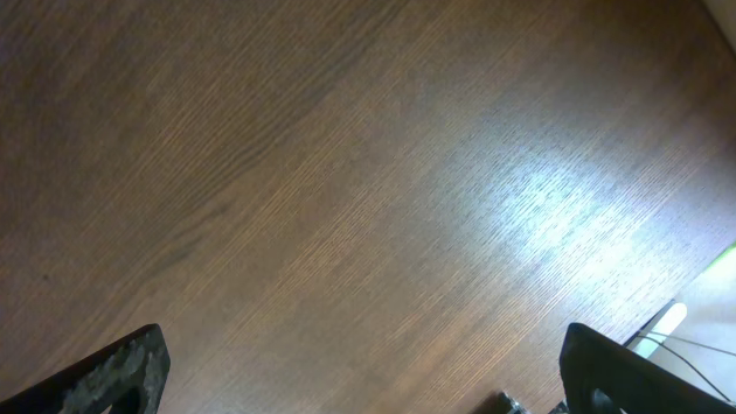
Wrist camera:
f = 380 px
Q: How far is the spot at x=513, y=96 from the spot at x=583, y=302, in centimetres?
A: approx. 21.1 cm
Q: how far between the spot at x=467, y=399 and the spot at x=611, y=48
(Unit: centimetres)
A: approx. 34.3 cm
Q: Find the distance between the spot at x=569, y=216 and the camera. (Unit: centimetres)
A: approx. 33.7 cm
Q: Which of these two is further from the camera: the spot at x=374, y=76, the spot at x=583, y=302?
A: the spot at x=583, y=302
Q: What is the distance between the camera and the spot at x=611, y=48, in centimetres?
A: approx. 30.4 cm
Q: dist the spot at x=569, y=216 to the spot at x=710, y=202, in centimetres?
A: approx. 14.0 cm
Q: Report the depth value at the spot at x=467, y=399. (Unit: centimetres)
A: approx. 37.6 cm
